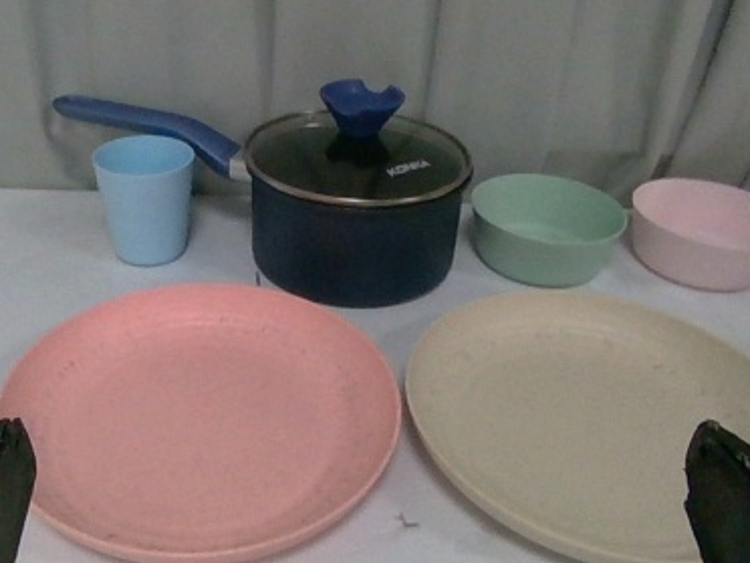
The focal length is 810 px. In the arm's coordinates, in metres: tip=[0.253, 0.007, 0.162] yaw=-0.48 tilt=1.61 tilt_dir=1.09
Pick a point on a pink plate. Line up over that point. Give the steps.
Pink plate: pixel (210, 422)
Going straight down, the gripper lands: below the image
Offset right in the image ≈ -0.032 m
Offset up in the image ≈ 0.296 m
Image right, in the arm's axes = (cos(yaw), sin(yaw)) = (cos(-0.48), sin(-0.48)) = (0.887, -0.462)
Image up, in the arm's axes = (-sin(yaw), cos(yaw)) = (0.462, 0.887)
Move = offset right × image right + offset up × image up = -0.032 × (0.887, -0.462) + 0.296 × (0.462, 0.887) = (0.108, 0.277) m
Target = tip + move = (0.253, 0.007) + (0.108, 0.277) = (0.361, 0.284) m
Distance to move = √(0.108² + 0.277²) = 0.297 m
Lined up to begin with (within 0.02 m)? 0.297 ≥ 0.02, so no
